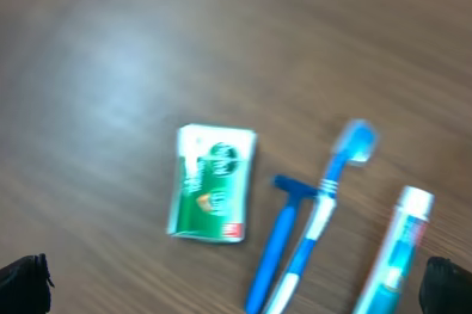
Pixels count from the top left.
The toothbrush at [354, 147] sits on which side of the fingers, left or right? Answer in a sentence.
With the gripper as reference, the toothbrush at [354, 147] sits to the right.
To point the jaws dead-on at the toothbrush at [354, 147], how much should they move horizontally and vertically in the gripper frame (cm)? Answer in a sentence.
The in-plane displacement from the gripper axis to the toothbrush at [354, 147] amounts to 9.9 cm right and 7.9 cm down.
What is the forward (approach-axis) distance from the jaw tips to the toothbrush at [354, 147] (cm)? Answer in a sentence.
The axial distance from the jaws to the toothbrush at [354, 147] is 22.1 cm.
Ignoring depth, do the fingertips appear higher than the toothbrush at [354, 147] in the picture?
No.
